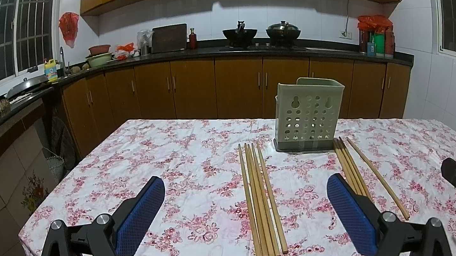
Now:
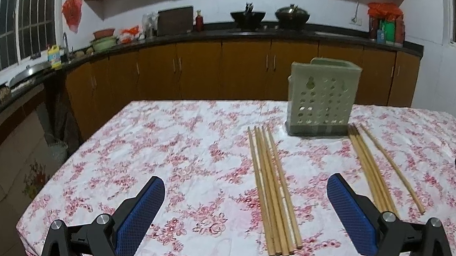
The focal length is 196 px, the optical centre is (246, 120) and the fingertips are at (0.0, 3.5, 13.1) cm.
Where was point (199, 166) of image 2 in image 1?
[193, 181]
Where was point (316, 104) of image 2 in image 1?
[302, 121]
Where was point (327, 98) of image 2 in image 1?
[312, 115]
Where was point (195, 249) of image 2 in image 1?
[191, 255]
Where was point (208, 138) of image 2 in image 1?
[201, 155]
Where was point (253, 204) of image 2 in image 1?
[243, 215]
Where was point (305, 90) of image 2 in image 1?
[291, 108]
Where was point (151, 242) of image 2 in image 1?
[150, 249]
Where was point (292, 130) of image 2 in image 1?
[280, 146]
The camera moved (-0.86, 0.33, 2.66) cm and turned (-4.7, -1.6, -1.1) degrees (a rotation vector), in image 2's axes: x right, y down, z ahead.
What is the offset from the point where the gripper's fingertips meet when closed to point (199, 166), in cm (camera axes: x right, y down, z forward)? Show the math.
In image 1: (193, 181)
Lens distortion: small
Corrected for the turn = (193, 181) rotated by (4.7, 1.6, 1.1) degrees = (199, 162)
Shift in y = 162 - 166 = -4 px, too small to triangulate
Estimated depth: about 29.7 cm
Right of the camera: about -7.3 cm
Down from the camera: about 7.3 cm
From the fingertips = (right, down, depth) - fingertips = (-7.3, 7.3, 29.7) - (0.0, 3.5, 13.1) = (-7.3, 3.8, 16.6) cm
Would the fingertips close on that exact spot? no
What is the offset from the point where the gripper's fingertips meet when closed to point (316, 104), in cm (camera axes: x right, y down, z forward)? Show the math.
In image 1: (302, 121)
Lens distortion: small
Corrected for the turn = (302, 121) rotated by (4.7, 1.6, 1.1) degrees = (308, 106)
Shift in x = 308 - 316 = -8 px, too small to triangulate
Estimated depth: about 34.3 cm
Right of the camera: about 13.0 cm
Down from the camera: about -3.0 cm
From the fingertips = (right, down, depth) - fingertips = (13.0, -3.0, 34.3) - (0.0, 3.5, 13.1) = (13.0, -6.5, 21.2) cm
Would the fingertips close on that exact spot? no
